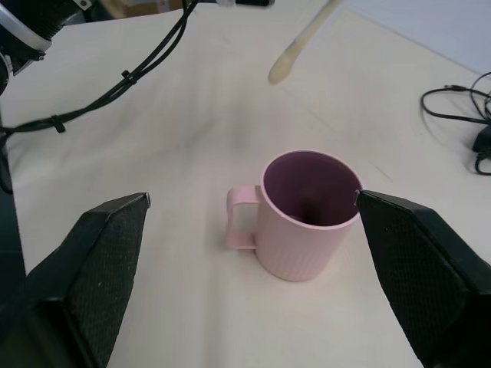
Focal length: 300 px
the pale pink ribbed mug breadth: 0.074 m
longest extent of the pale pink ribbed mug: 0.111 m
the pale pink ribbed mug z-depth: 0.233 m
